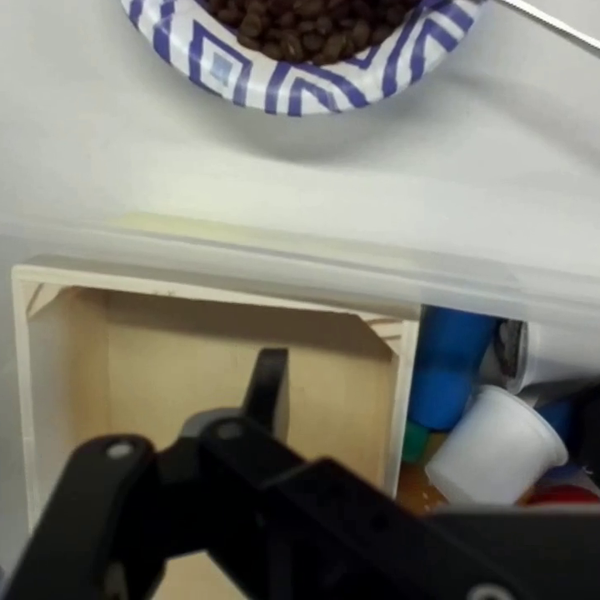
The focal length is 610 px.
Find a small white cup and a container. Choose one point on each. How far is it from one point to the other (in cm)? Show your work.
Small white cup: pixel (502, 447), depth ≈ 25.6 cm
Container: pixel (321, 272), depth ≈ 16.9 cm
Gap across the image ≈ 10.1 cm
Depth gap = 25.6 - 16.9 = 8.7 cm
Distance = √(gap across the image² + depth gap²) = √(10.1² + 8.7²) = 13.3 cm
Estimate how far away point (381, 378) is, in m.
0.235
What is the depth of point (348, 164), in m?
0.266
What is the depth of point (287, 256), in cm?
25.5
